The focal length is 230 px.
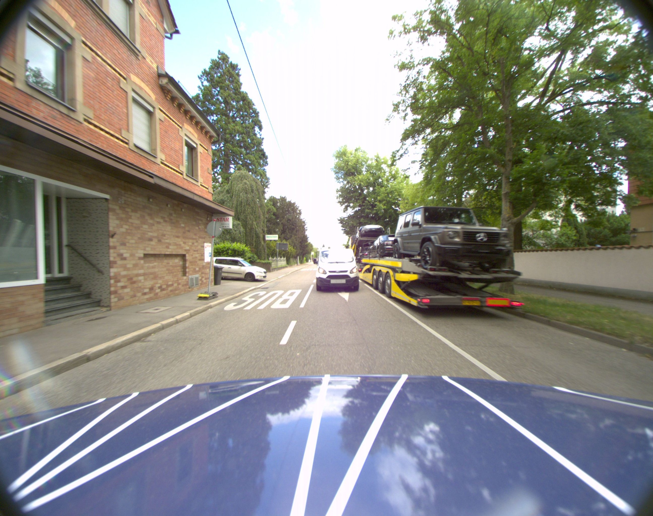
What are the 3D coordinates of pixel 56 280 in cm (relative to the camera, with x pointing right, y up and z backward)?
(-696, -50, -587)

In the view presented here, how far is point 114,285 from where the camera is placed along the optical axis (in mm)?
6274

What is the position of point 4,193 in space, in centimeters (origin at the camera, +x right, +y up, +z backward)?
(-600, 124, -425)

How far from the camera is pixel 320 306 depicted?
7.78m

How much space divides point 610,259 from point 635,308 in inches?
82.4

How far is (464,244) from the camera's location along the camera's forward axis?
4761 millimetres

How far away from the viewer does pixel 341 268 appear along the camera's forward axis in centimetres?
1053

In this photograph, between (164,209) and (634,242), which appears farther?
(634,242)

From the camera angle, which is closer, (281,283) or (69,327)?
(69,327)

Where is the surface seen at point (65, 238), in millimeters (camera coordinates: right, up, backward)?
(-6896, 580, -6021)

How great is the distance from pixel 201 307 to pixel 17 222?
4.29 metres

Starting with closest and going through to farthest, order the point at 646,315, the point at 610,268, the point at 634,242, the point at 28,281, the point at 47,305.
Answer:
the point at 28,281 → the point at 47,305 → the point at 646,315 → the point at 610,268 → the point at 634,242

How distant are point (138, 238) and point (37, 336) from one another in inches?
132

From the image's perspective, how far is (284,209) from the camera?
135 feet

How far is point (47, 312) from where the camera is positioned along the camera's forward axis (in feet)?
17.1

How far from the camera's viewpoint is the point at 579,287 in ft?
30.2

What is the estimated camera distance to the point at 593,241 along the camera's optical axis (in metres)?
24.0

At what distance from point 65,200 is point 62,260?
1.56 meters

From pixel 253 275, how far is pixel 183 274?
5.36 metres

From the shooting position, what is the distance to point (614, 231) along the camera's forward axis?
2343 cm

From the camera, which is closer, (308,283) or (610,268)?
(610,268)

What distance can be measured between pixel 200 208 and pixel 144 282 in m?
3.60

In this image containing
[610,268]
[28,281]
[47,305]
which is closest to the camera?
[28,281]
